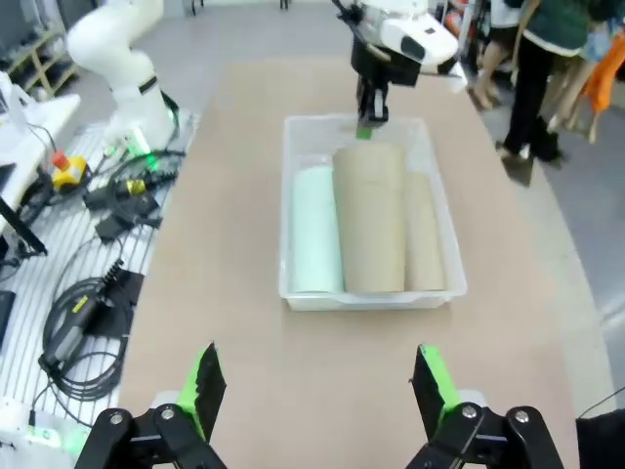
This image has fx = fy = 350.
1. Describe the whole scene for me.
A pale, see-through bin holding two tan cylinders and one mint one sits on a tan tabletop, with a gripper hanging over its far end. Two black gripper fingers with green parts show at the bottom edge. A white robot arm and a tangle of black cables are on the left, and people and mannequin-like legs are in the background at upper right.
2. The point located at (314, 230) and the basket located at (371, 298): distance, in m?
0.099 m
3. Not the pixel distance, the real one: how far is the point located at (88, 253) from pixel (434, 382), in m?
Straight line: 0.741 m.
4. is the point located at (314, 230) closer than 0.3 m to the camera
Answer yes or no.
no
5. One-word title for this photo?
Robotics
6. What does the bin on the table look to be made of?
It looks like translucent plastic.
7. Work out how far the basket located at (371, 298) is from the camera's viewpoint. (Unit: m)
Somewhere near 0.370 m.
